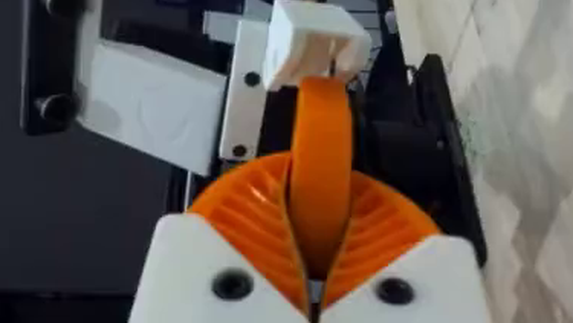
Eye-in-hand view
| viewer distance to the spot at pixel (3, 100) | 221.1 cm. |
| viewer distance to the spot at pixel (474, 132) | 42.5 cm. |
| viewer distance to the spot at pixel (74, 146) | 214.6 cm. |
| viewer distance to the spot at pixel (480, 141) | 41.6 cm. |
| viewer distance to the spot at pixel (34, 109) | 32.7 cm. |
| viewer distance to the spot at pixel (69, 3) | 30.9 cm. |
